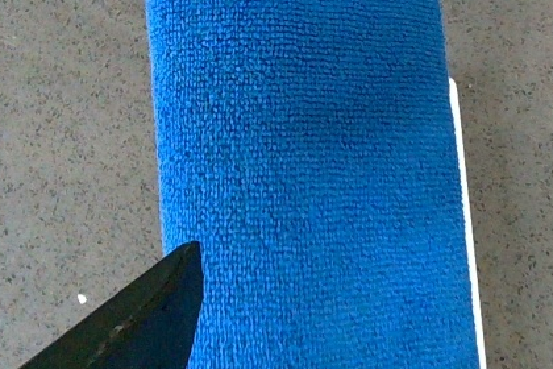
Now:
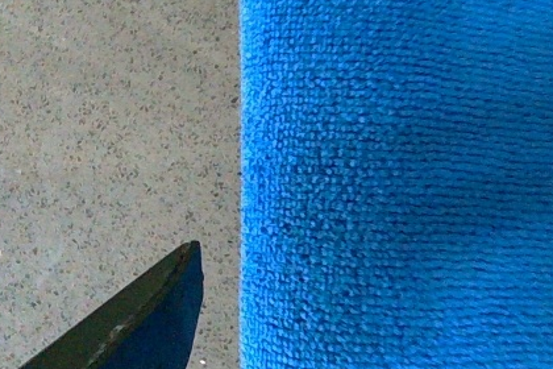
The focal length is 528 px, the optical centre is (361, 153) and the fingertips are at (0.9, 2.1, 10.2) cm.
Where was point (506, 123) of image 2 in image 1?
[352, 65]
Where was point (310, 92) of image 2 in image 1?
[198, 52]
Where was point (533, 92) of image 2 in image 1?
[374, 40]
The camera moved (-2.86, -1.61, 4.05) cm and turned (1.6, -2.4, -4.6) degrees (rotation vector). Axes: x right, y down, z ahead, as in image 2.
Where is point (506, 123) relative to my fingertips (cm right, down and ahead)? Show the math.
Same point in image 1: (352, 65)
Lens distortion: small
With the camera's turn undone = (352, 65) rotated by (-1.6, 2.4, 4.6) degrees = (381, 80)
Shift in x = 381 - 506 = -125 px
Pixels from centre = 381 - 361 = 20 px
Depth = (focal length * move right - pixels from centre * move ahead) / shift = (528 * (-2.86) - 20 * 4.05) / (-125) = (-1510.08 - 81) / (-125) = -1591.08 / (-125) = 12.7 cm
Right of the camera = (x - centre x) * depth / focal length = (506 - 361) * 12.7 / 528 = 3.5 cm
Down from the camera = (y - centre y) * depth / focal length = (123 - 153) * 12.7 / 528 = -0.7 cm
From the fingertips = (right, down, depth) - fingertips = (3.5, -0.7, 12.7) - (0.9, 2.1, 10.2) = (2.6, -2.8, 2.5) cm
Between the fingers? no
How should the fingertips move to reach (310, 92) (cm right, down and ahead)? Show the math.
Same point in image 1: (198, 52)
Lens distortion: small
With the camera's turn undone = (198, 52) rotated by (-1.6, 2.4, 4.6) degrees = (231, 57)
Shift in x = 231 - 310 = -79 px
Pixels from centre = 231 - 361 = -130 px
Depth = (focal length * move right - pixels from centre * move ahead) / shift = (528 * (-2.86) - (-130) * 4.05) / (-79) = (-1510.08 - (-526.5)) / (-79) = -983.58 / (-79) = 12.5 cm
Right of the camera = (x - centre x) * depth / focal length = (310 - 361) * 12.5 / 528 = -1.2 cm
Down from the camera = (y - centre y) * depth / focal length = (92 - 153) * 12.5 / 528 = -1.4 cm
From the fingertips = (right, down, depth) - fingertips = (-1.2, -1.4, 12.5) - (0.9, 2.1, 10.2) = (-2.1, -3.5, 2.3) cm
Between the fingers? no
